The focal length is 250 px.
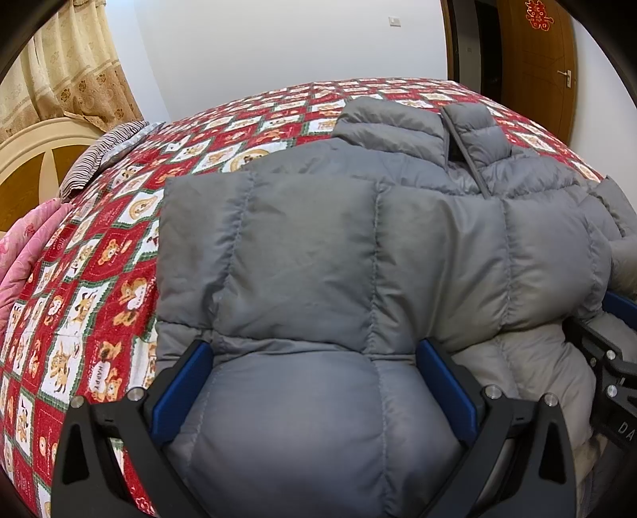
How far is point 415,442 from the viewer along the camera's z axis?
5.8 cm

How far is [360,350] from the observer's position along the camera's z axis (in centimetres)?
9.7

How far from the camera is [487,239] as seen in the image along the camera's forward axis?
9.0cm

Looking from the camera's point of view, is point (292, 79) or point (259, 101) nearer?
point (259, 101)

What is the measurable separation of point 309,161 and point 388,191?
3.07 inches

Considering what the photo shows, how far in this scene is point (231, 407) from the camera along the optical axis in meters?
0.072

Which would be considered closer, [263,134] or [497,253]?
[497,253]

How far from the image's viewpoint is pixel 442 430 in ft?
0.197

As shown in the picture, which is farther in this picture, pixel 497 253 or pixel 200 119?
pixel 200 119

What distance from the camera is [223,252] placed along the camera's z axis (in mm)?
106

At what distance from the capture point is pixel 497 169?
15.6 centimetres

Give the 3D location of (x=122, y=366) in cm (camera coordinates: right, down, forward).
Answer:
(-13.5, 6.7, 12.6)

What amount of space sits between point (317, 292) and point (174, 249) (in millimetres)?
77

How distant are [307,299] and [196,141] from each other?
54.0 centimetres

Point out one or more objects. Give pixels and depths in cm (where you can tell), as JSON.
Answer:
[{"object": "grey puffer jacket", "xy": [358, 247], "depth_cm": 10.5}, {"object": "red patterned quilt", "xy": [100, 287]}]

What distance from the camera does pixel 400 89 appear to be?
1.781 feet

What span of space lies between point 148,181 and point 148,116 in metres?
1.709

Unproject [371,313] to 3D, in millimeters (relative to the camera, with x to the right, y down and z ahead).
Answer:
(25, 17, 97)
